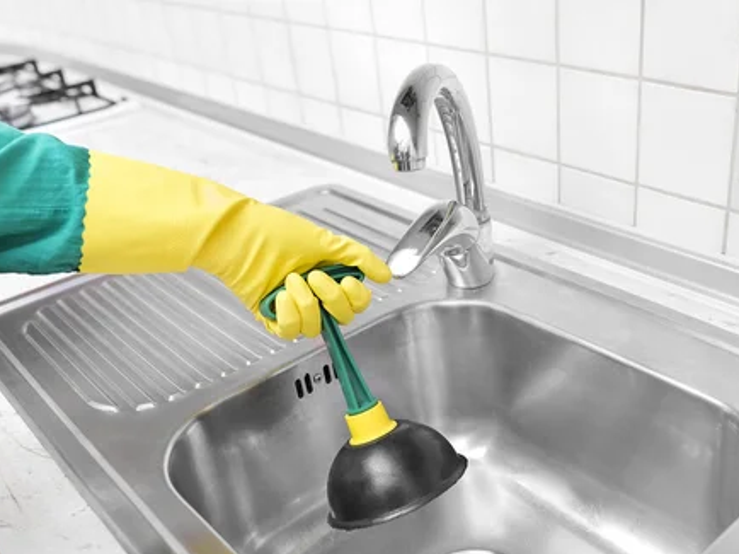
Quick check: how far is the green plunger handle seen at [336, 345] from the yellow rubber glove seen at [220, 241]? I need it in meters. No need to be exact. Reply in plain English.
I get 0.12 m.
How far into the scene is the surface at [591, 440], counting from the camera? I need it in meters. No need to be exact. Reply in plain English.
Approximately 1.15 m.
Kindly provide the distance between the curved faucet spout seen at [465, 178] and the surface at [295, 444]. I need it in meters. No need to be exact. Reply in plain English.
Approximately 0.28 m.
The yellow rubber glove is how far from the camera? I need it in meters. No need to be exact. Reply in plain English.
Close to 1.02 m.
Determine the distance from the surface at [617, 220] to the surface at [591, 440]. I need it in meters. No need to be exact. Reply in plain English.
Best guess: 0.21 m.
Tell me the distance from the viewpoint to the green plunger handle seen at [336, 345]. I need it in meters. No need to be exact. Reply in plain English.
The green plunger handle seen at [336, 345] sits about 1.01 m away.
